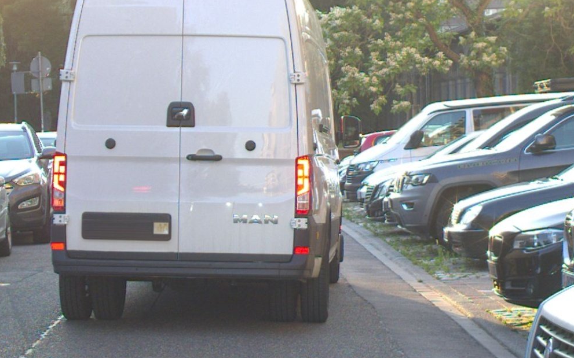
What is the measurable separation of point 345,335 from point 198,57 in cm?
232

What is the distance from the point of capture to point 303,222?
1417 centimetres

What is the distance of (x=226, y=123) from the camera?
1418 cm

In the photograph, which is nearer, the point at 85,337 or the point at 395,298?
the point at 85,337

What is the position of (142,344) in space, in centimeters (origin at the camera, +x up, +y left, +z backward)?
(-115, 101, -1384)

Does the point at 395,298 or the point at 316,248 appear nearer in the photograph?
the point at 316,248

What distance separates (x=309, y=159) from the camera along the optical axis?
14.2m

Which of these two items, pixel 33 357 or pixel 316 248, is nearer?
pixel 33 357

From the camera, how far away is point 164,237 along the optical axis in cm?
1416

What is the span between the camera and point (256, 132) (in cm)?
1419

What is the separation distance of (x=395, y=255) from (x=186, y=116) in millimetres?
10811

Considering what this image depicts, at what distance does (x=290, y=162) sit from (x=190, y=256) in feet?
3.20

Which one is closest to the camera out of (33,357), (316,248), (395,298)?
(33,357)

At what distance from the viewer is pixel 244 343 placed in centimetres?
1401

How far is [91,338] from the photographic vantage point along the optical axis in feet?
46.7

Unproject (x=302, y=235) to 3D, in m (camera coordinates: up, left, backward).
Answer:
(-0.40, -0.11, -14.16)

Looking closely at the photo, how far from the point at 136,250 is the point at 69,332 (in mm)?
925

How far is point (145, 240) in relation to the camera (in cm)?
1419

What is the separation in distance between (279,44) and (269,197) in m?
1.09

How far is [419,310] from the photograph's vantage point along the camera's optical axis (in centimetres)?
1675

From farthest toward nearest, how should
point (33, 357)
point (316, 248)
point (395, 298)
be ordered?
point (395, 298)
point (316, 248)
point (33, 357)

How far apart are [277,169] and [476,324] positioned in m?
2.61

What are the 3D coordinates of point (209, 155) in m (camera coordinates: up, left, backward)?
(0.16, 0.55, -14.14)
